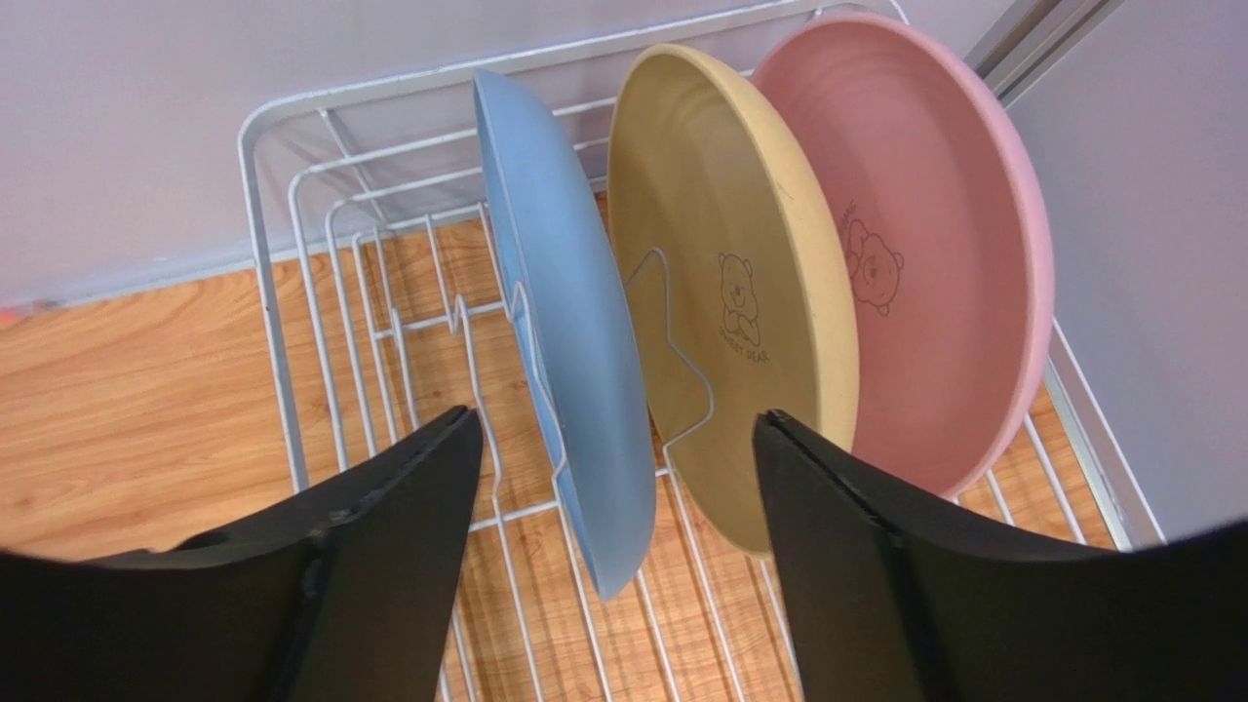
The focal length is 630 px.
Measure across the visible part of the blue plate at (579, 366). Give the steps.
True size ≈ 15.6 cm
Opposite edges: (504, 76), (637, 570)
Size in the image = √((637 - 504)² + (570 - 76)²) = 512 px
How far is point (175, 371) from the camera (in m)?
0.33
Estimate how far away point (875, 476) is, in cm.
9.9
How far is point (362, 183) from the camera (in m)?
0.32
